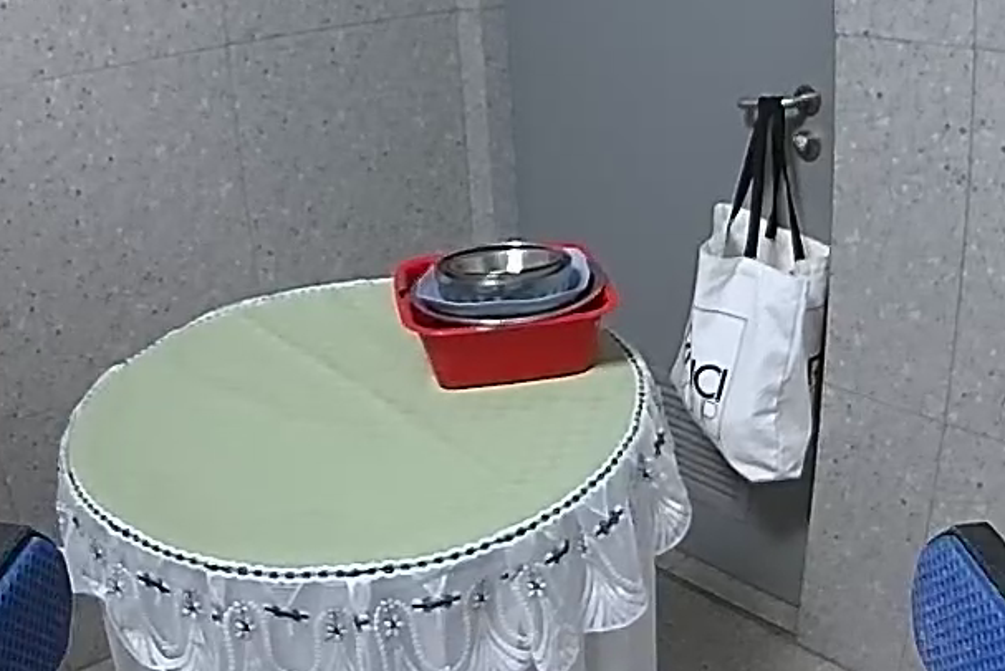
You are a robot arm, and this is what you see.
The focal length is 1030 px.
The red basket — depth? 3.3 feet.
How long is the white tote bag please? 2.0 feet.
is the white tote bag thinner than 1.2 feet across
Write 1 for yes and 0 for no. 1
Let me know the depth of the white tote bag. 5.2 feet.
